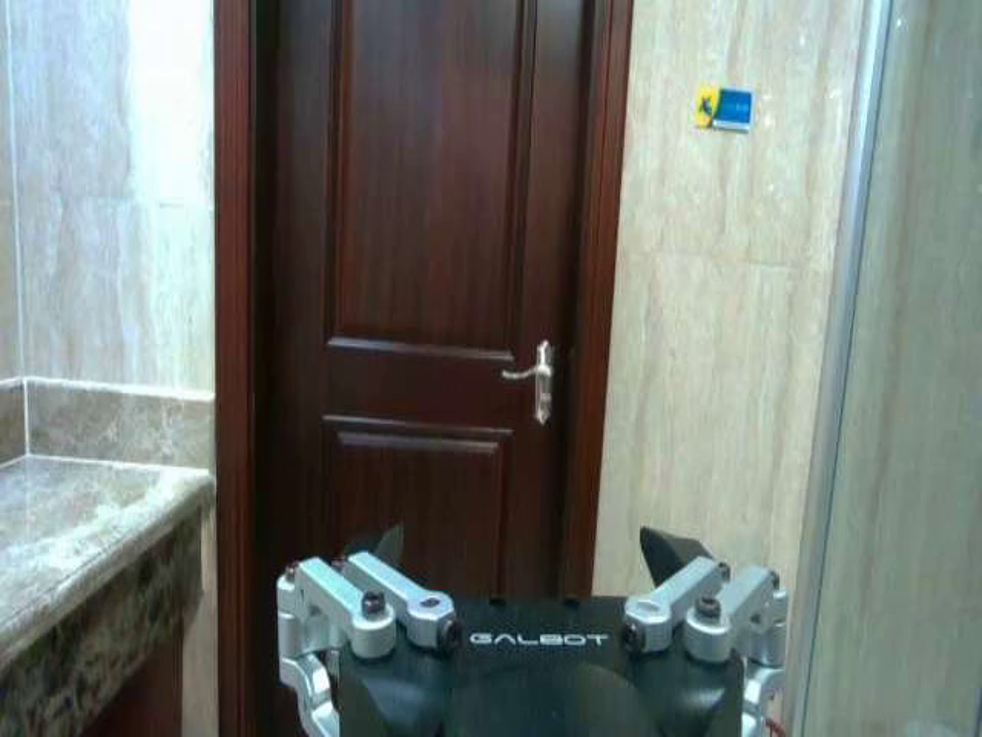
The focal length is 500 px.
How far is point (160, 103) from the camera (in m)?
0.997
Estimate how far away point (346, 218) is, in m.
1.117
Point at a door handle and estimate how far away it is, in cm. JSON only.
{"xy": [543, 353], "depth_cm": 115.7}
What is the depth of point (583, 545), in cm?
107.6
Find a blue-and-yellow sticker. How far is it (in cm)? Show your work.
Location: (724, 108)
Opposite edges: (697, 106), (751, 111)
Span in pixels = √((751 − 697)² + (111 − 106)²) = 54 px
Real span ≈ 11.9 cm
Depth = focal length × real span ÷ span in pixels = 500 × 11.9 ÷ 54 = 110.2 cm
